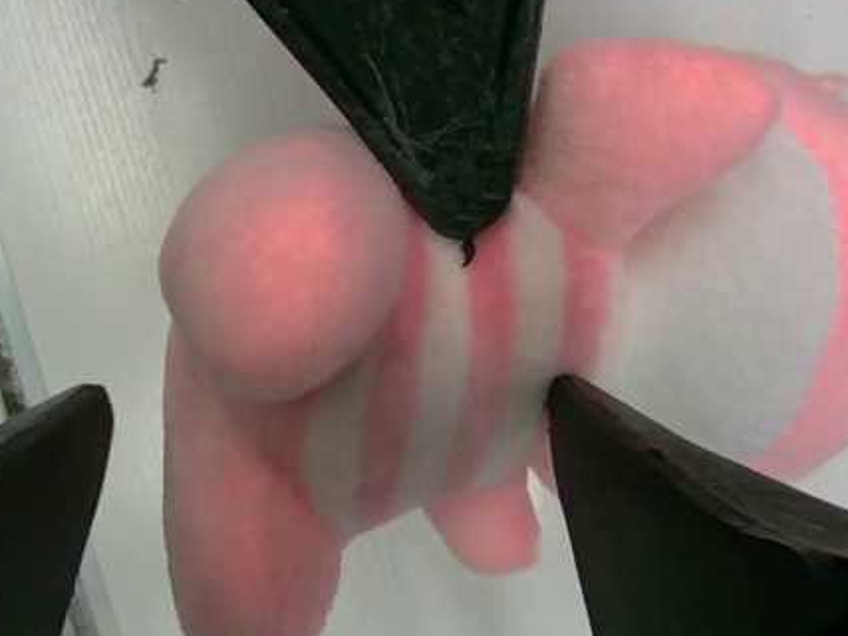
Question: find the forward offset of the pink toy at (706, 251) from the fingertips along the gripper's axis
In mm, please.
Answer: Estimated 20 millimetres.

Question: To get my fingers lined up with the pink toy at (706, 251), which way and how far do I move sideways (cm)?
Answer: Probably 7.1 centimetres right.

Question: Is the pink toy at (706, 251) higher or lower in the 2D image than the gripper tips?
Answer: The pink toy at (706, 251) is higher in the 2D image.

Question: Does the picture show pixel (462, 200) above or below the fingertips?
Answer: Pixel (462, 200) appears above the fingertips in the picture.

